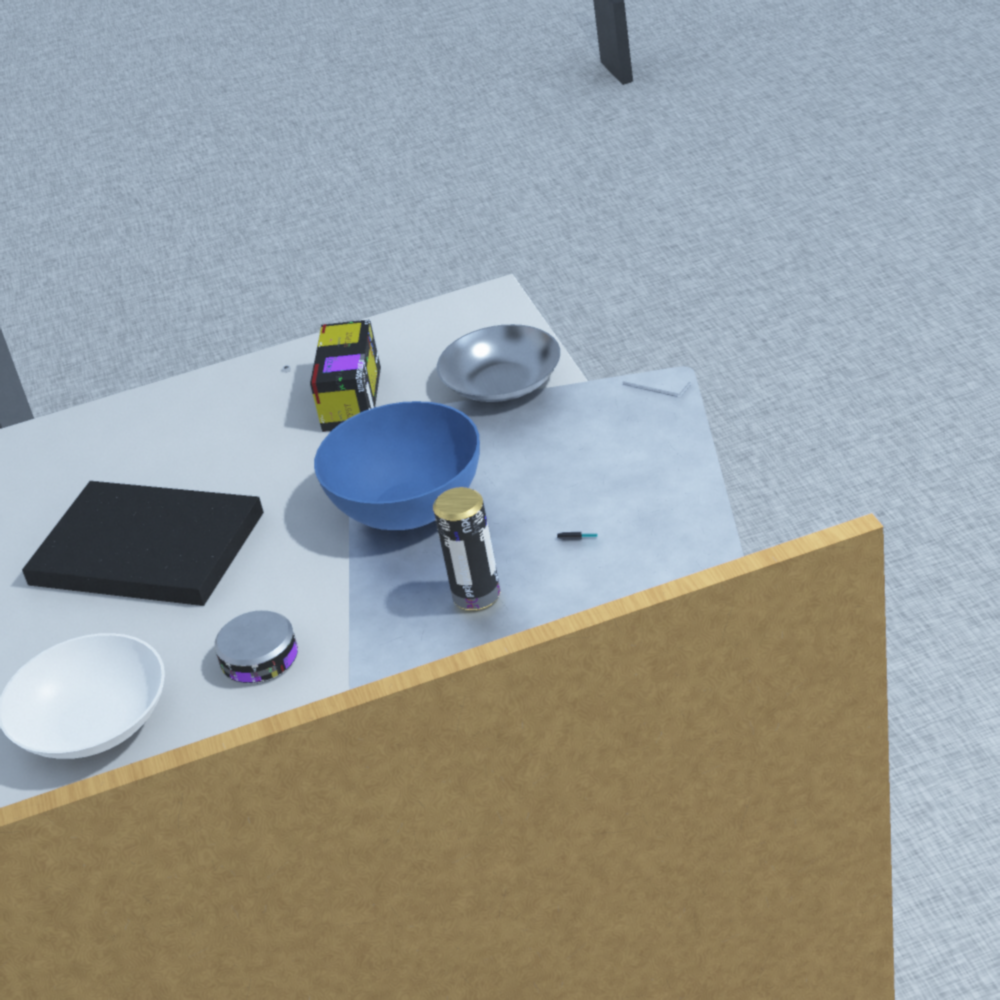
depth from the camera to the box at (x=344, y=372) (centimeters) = 227
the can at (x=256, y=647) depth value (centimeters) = 196
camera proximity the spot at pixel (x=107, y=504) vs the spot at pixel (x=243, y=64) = spot at pixel (x=107, y=504)
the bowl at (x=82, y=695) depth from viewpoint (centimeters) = 198
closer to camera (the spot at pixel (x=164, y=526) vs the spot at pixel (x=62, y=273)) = spot at pixel (x=164, y=526)
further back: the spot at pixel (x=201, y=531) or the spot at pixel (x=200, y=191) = spot at pixel (x=200, y=191)
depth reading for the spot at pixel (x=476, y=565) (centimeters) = 196
